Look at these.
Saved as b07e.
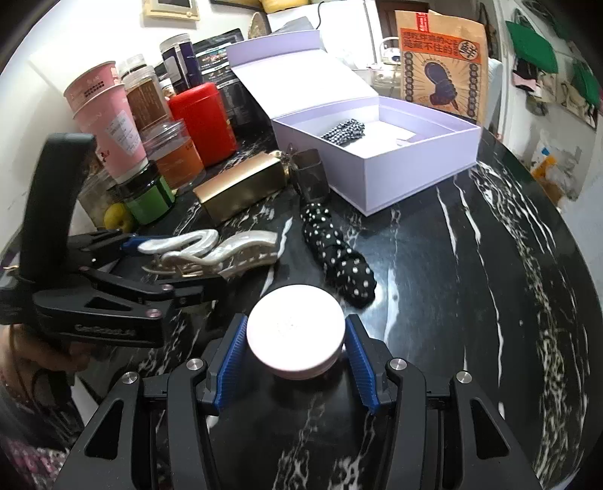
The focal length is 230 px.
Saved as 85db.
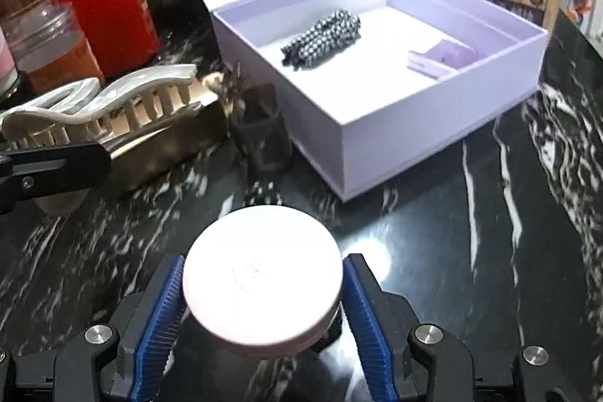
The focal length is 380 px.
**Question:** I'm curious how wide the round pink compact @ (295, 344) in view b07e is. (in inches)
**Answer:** 1.9 inches.

